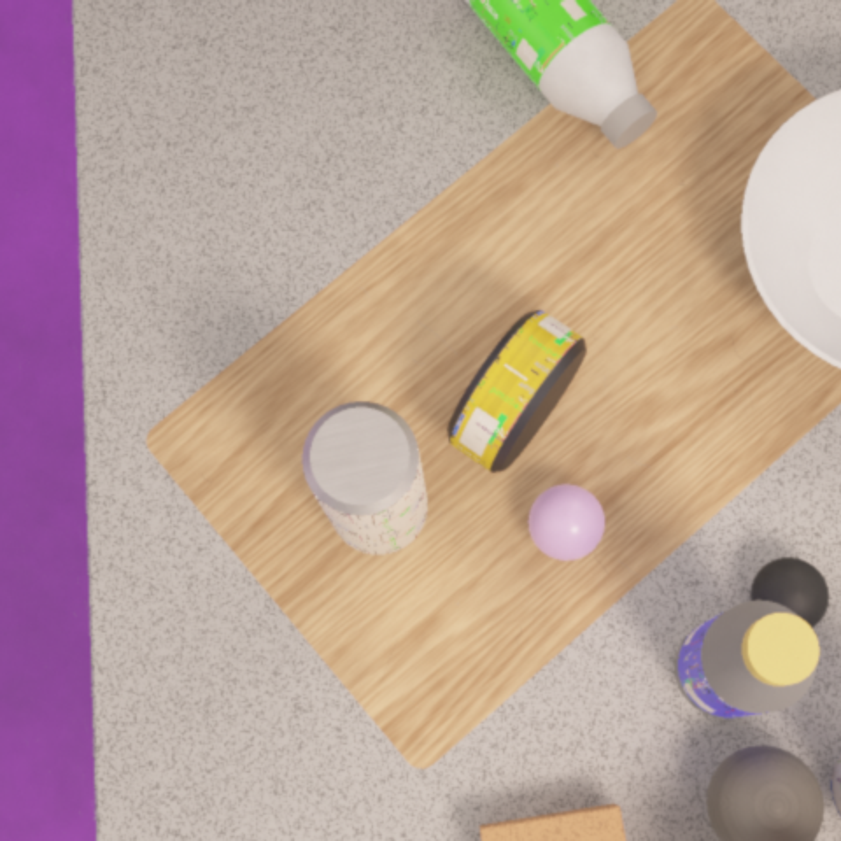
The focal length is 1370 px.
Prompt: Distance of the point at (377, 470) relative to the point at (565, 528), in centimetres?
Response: Roughly 13.1 cm

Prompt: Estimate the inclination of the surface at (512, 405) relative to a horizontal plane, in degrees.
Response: Roughly 23°

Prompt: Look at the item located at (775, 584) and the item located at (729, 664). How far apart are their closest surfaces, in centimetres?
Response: Roughly 0.4 cm

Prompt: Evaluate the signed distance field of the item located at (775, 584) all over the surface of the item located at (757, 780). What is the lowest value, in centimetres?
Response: Roughly 5.8 cm

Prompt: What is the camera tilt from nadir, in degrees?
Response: Roughly 14°

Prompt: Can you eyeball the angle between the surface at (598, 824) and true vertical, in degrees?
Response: Roughly 90°

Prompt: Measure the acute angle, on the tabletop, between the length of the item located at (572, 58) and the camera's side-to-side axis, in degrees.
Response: Roughly 54°

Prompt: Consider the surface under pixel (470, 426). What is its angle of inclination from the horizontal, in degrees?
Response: Roughly 55°

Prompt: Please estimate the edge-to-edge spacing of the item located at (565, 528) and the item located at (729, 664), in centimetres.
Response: Roughly 6.6 cm

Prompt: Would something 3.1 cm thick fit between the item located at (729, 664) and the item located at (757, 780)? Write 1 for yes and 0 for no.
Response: 0

